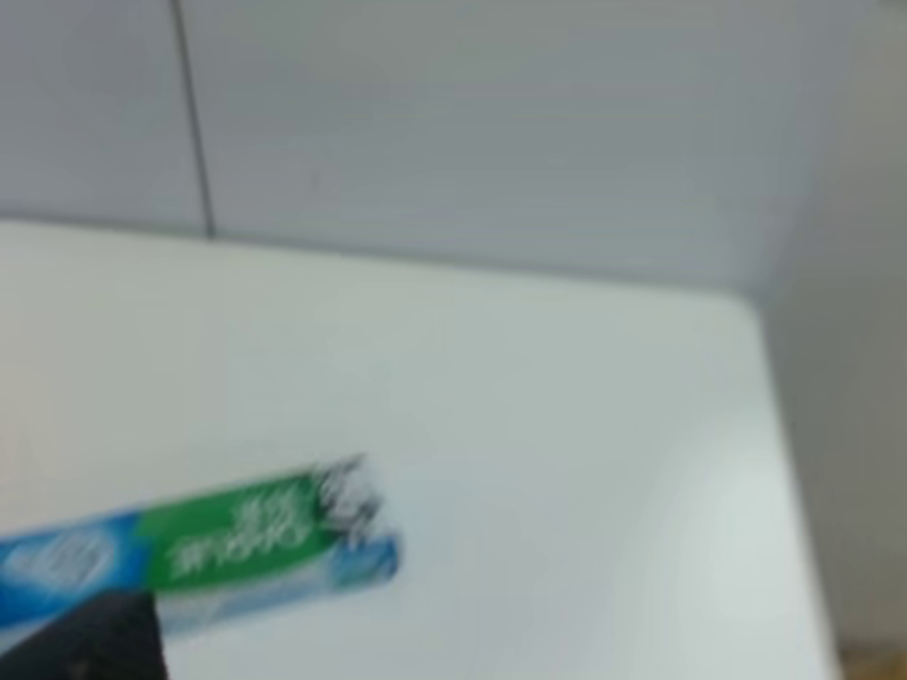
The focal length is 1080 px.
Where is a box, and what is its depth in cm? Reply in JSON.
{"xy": [197, 544], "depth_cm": 54.5}
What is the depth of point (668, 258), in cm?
75.9
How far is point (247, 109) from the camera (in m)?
0.675
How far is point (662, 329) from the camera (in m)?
0.768
